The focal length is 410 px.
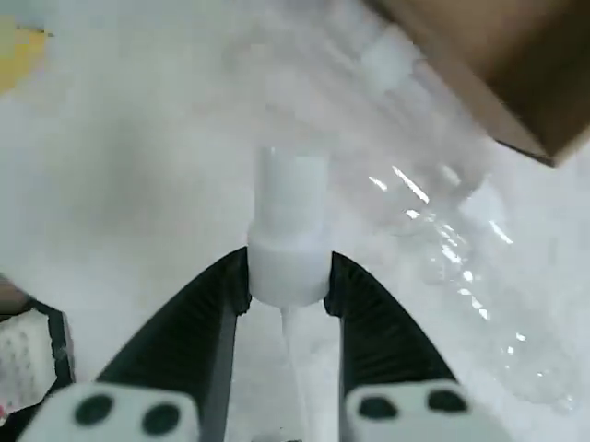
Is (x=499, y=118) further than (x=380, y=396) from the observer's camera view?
Yes

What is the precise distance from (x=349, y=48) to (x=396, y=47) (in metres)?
0.02

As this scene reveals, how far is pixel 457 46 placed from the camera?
18.7 cm

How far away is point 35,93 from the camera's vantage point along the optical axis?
0.20m

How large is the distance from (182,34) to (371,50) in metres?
0.09

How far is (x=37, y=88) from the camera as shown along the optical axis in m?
0.20

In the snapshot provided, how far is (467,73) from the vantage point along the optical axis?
157 mm

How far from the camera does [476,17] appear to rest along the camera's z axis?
18.4cm

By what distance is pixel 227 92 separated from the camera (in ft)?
0.66

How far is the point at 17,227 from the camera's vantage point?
8.72 inches

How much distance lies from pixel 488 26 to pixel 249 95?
0.11 metres

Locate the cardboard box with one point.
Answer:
(516, 65)

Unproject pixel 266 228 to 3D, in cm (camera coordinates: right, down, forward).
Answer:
(-1.1, 0.2, 12.6)

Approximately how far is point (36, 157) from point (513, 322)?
0.27 m

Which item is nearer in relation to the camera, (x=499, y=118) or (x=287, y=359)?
(x=499, y=118)

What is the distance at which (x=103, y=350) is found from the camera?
0.802ft

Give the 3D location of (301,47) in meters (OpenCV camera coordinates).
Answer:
(-0.001, -0.080, 0.192)

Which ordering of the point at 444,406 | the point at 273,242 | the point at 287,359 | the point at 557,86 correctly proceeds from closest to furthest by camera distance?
the point at 444,406 < the point at 273,242 < the point at 557,86 < the point at 287,359
